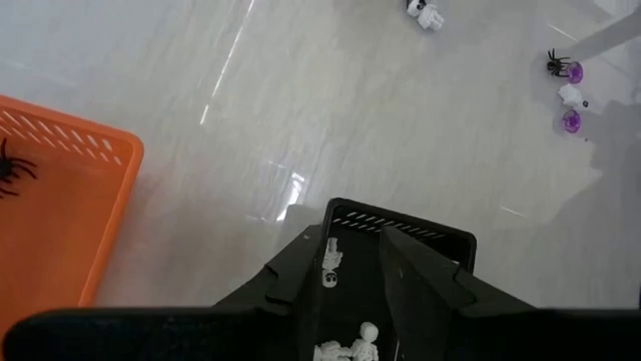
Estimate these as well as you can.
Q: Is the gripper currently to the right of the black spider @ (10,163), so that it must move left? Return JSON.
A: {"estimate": true}
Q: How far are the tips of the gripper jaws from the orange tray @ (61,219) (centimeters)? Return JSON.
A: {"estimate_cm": 18.1}
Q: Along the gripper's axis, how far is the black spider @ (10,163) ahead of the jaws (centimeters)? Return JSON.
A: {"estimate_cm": 7.6}
